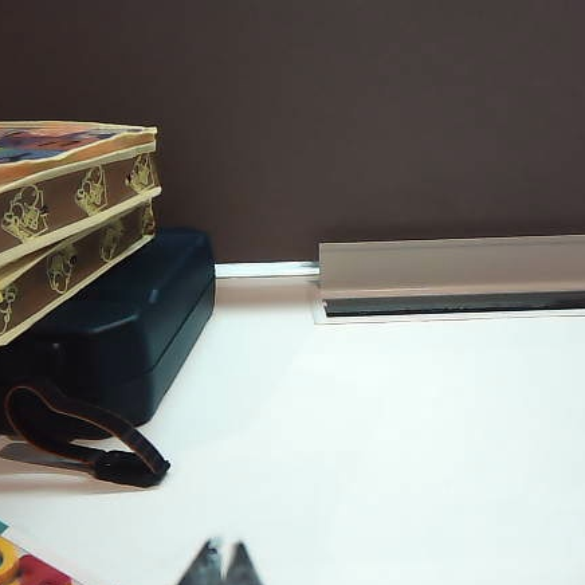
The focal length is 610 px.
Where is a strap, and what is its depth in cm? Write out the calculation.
Location: (141, 468)
Opposite edges: (6, 394), (162, 474)
Apparent span = √((162 − 6)² + (474 − 394)²) = 175 px
Actual span ≈ 12.0 cm
Distance = focal length × actual span ÷ apparent span = 610 × 12.0 ÷ 175 = 41.8 cm
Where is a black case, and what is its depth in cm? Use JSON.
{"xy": [114, 348], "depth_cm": 42.6}
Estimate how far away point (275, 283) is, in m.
0.75
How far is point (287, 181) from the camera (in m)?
0.71
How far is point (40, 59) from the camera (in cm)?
65.6
